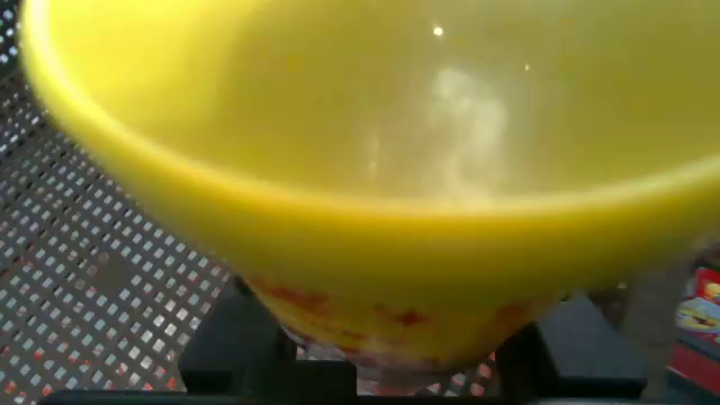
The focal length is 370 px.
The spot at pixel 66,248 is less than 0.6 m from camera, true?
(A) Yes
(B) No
(A)
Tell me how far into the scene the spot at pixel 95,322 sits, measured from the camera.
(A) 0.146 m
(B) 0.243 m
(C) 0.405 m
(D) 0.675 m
(B)
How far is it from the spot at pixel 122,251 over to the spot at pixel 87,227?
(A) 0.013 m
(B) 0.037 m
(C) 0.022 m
(B)
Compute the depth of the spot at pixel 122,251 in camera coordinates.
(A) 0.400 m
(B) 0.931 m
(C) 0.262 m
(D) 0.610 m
(C)
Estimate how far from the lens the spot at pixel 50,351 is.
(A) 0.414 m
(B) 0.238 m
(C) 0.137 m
(B)
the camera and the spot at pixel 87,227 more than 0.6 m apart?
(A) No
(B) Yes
(A)
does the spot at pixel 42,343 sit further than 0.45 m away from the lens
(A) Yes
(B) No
(B)
